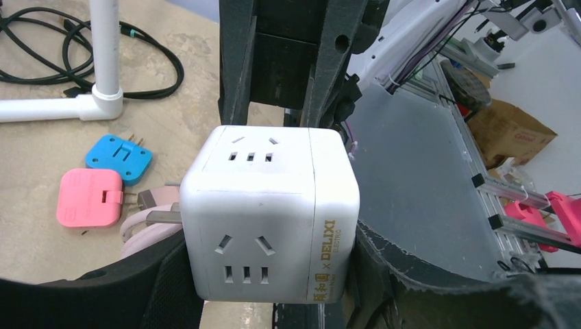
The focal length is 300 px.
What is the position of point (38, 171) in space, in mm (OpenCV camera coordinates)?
(-293, 5, 331)

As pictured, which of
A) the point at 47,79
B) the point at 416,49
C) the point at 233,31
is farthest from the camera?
the point at 416,49

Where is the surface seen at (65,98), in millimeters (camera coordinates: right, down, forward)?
(-309, -92, 391)

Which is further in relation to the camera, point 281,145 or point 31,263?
point 31,263

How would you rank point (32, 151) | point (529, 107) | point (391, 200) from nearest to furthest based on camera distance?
point (32, 151) < point (391, 200) < point (529, 107)

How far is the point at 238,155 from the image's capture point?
0.341 feet

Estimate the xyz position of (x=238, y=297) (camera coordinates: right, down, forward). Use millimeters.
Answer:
(-21, 48, 108)

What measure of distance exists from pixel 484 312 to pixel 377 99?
755 mm

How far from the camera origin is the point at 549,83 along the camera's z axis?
236.4 cm

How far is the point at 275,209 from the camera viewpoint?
0.091 meters

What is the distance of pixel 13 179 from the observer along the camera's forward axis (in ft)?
1.039

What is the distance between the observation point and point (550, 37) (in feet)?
8.098

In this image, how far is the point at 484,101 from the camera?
1.504 m

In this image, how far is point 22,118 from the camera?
34.3cm

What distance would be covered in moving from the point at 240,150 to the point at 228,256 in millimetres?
37

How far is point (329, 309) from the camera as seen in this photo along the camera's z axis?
384 millimetres

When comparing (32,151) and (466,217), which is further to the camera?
(466,217)

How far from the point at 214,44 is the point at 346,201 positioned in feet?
1.948

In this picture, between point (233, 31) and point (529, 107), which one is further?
point (529, 107)

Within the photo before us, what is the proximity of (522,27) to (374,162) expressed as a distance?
480mm

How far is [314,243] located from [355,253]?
0.015 m

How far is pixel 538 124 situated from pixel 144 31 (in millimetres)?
2668

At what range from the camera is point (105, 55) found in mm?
324
